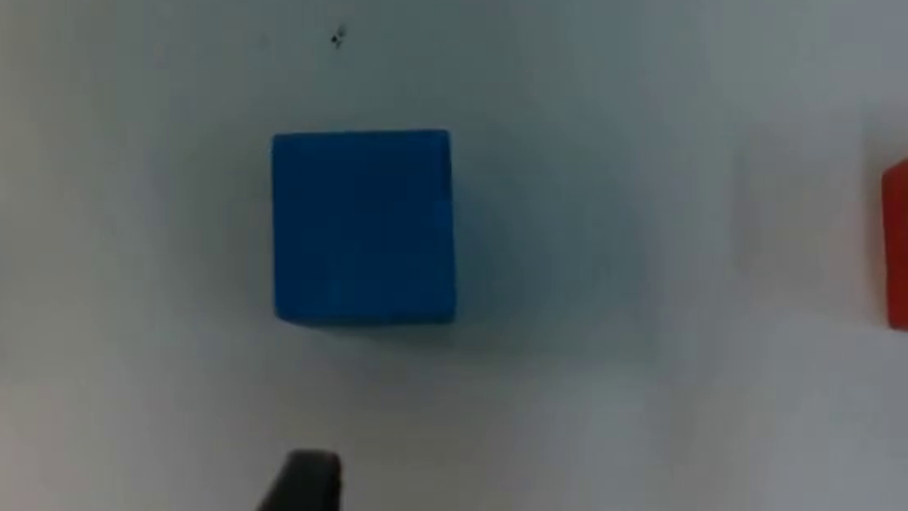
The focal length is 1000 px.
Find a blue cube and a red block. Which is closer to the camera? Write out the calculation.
Blue cube: pixel (365, 206), depth ≈ 26.7 cm
Red block: pixel (895, 182), depth ≈ 29.7 cm
Comparison: 26.7 < 29.7
Closer: blue cube
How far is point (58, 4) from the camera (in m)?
0.340
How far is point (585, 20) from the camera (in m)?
0.323
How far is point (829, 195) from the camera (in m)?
0.308
